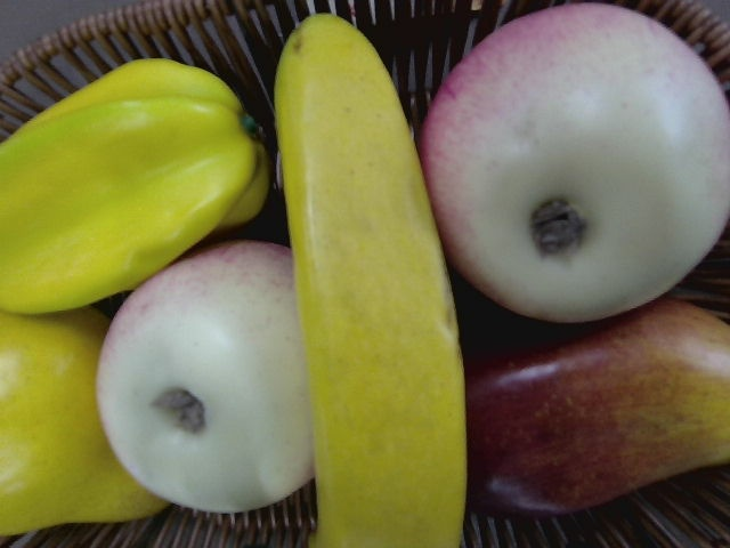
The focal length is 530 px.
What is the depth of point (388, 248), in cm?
11.9
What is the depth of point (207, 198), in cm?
14.5
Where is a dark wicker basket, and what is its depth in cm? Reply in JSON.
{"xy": [234, 39], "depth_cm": 16.7}
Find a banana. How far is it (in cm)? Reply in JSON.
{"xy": [373, 290], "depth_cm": 11.7}
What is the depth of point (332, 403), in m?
0.115
